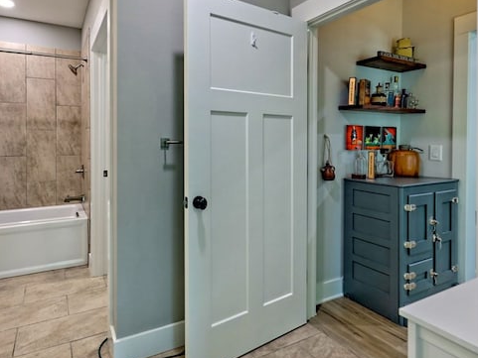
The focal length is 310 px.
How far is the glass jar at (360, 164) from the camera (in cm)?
247.7
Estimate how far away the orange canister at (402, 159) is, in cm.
255.9
